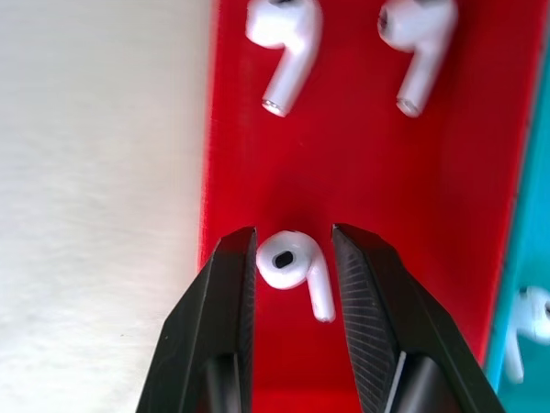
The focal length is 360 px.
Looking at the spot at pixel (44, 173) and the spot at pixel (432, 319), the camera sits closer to the spot at pixel (432, 319).
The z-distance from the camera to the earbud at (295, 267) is 10.1 cm.
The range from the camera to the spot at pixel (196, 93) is 10.9 cm.
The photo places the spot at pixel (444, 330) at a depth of 6.1 cm.
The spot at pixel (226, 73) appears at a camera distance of 10.8 cm.
